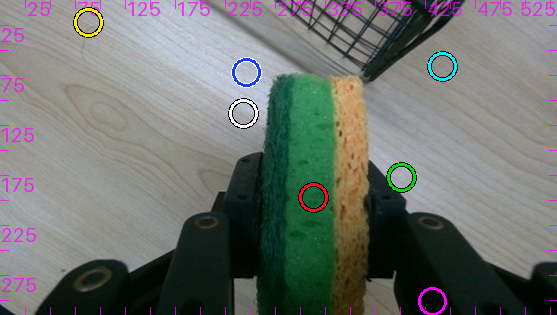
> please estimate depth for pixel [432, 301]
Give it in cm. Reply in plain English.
Approximately 5.4 cm.
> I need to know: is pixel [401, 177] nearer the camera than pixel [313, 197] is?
no
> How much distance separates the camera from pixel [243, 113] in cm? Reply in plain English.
17.5 cm or so.
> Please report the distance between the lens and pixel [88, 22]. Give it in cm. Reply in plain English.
Maybe 17.7 cm.
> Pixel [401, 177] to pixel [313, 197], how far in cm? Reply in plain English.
~12.2 cm
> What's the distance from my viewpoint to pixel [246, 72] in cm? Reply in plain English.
Somewhere near 17.5 cm.
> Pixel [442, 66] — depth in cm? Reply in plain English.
Maybe 17.3 cm.
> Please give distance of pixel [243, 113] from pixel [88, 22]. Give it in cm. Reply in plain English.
11.3 cm or so.
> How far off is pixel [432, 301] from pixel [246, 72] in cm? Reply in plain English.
Looks like 15.3 cm.
